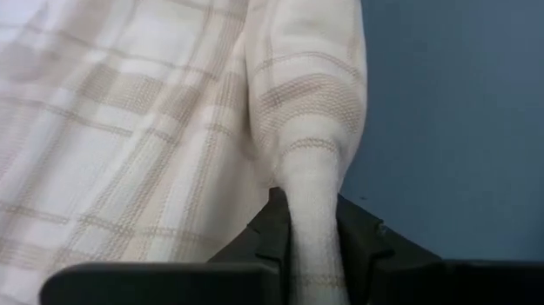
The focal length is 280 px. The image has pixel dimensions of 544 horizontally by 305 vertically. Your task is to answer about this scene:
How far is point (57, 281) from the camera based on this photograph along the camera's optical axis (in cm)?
3.5

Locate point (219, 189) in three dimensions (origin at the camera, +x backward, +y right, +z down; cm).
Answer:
(-11.5, -2.1, 1.5)

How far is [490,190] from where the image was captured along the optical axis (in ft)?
0.455

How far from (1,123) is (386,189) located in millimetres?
175

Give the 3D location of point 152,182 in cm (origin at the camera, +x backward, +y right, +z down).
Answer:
(-12.1, -5.1, 1.3)

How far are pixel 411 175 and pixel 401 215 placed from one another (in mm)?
21

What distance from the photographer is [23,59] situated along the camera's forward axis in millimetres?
137

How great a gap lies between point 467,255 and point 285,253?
0.338 feet

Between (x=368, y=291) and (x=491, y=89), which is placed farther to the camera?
(x=491, y=89)

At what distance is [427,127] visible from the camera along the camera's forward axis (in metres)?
0.148

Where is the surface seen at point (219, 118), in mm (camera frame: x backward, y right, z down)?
(-126, -23, -15)

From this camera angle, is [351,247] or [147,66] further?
[147,66]

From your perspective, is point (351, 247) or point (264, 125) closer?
point (351, 247)

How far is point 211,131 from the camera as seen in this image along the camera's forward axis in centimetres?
12.3

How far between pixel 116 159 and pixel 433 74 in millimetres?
177

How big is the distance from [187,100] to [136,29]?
54mm

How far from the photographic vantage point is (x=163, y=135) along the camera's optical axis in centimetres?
13.0

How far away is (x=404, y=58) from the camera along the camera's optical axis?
0.545 feet

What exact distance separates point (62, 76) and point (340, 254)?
0.497 feet

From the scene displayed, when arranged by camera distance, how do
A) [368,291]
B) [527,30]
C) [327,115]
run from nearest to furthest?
[368,291] < [327,115] < [527,30]

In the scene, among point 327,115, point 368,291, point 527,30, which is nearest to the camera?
point 368,291

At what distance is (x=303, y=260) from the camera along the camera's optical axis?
0.077m

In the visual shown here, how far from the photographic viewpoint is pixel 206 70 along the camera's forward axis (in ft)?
0.476
